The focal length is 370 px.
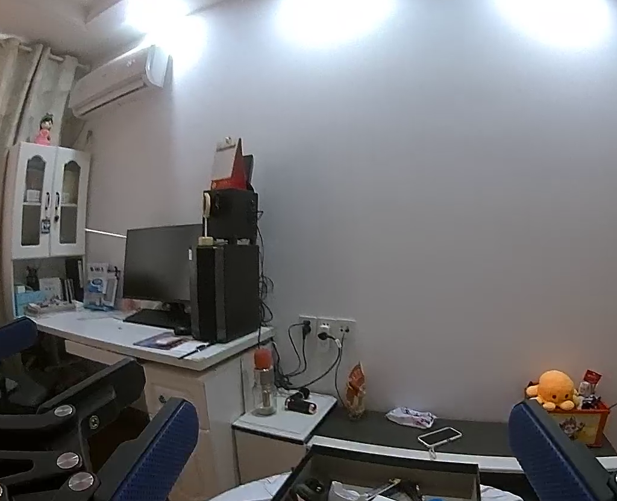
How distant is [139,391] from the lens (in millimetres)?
135

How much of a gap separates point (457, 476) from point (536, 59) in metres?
1.587

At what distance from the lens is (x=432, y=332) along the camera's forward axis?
138.8cm

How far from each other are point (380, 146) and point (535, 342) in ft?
3.317

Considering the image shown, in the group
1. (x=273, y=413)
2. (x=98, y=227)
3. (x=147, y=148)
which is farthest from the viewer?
(x=98, y=227)

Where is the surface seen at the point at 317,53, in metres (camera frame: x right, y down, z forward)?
(0.020, -0.931, 1.583)

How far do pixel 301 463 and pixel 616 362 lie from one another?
139.8 centimetres

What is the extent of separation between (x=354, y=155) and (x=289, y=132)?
1.081 ft

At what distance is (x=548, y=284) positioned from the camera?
1218 millimetres

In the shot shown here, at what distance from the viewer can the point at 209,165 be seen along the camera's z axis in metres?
1.791

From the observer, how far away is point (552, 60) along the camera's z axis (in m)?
1.192

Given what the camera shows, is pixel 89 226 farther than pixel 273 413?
Yes

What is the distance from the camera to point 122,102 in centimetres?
206.9

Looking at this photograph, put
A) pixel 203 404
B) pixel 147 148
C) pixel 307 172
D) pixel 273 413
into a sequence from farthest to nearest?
1. pixel 147 148
2. pixel 307 172
3. pixel 273 413
4. pixel 203 404

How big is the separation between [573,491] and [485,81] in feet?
5.274

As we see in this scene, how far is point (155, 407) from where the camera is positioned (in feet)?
3.982

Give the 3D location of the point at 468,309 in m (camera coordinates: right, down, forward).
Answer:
(0.619, 0.220, 1.337)

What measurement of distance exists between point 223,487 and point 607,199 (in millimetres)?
1900

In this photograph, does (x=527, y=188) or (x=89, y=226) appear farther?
(x=89, y=226)

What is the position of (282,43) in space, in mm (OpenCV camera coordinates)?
(-155, -1038, 1656)

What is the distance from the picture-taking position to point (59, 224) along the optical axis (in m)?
1.995

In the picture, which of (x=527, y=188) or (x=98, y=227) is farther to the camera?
(x=98, y=227)

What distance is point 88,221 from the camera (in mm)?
2192
